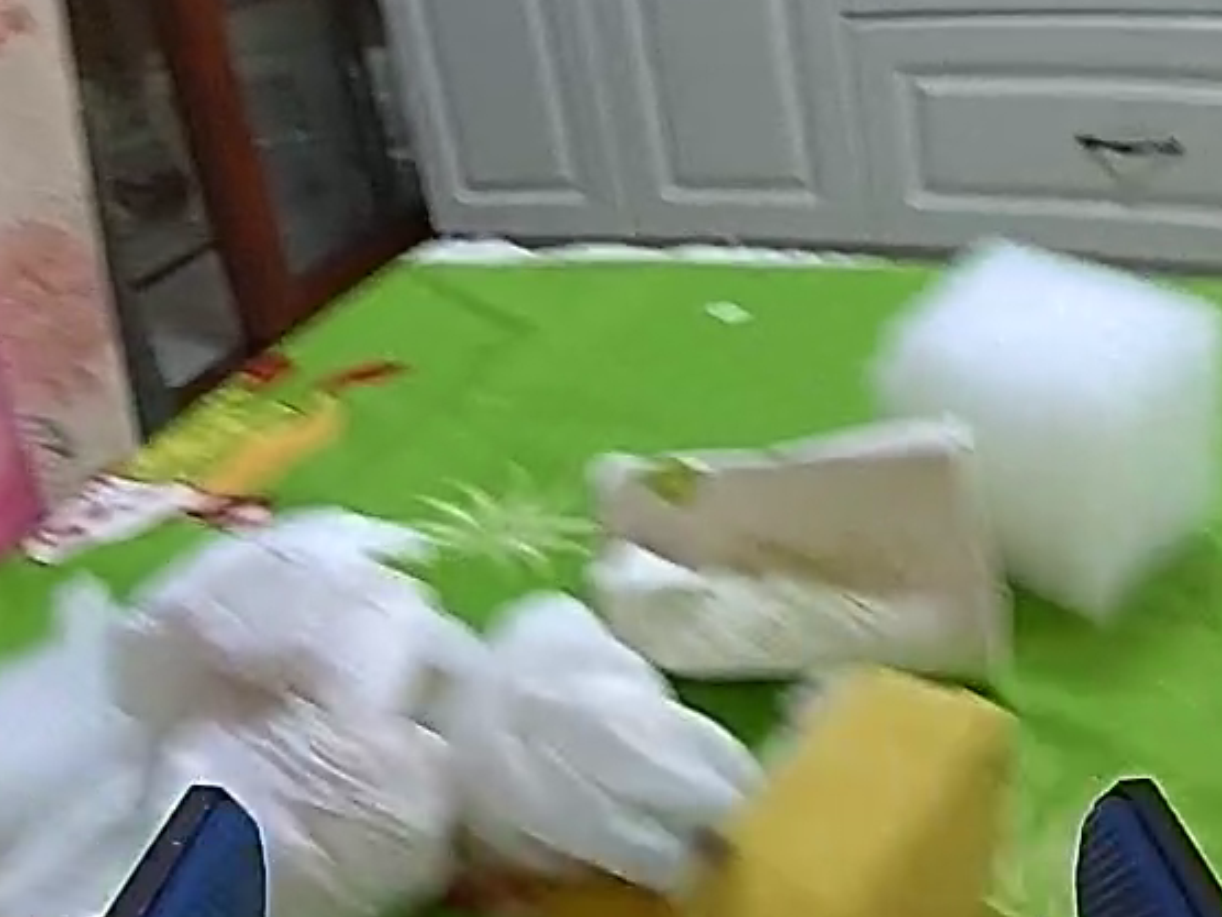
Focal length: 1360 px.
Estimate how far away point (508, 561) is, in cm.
35.9
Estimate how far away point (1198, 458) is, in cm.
29.3
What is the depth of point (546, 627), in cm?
25.0
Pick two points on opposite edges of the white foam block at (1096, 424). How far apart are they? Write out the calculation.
True size ≈ 8.5 cm
Opposite edges: (952, 268), (1197, 533)
Apparent size = √((1197 − 952)² + (533 − 268)²) = 361 px
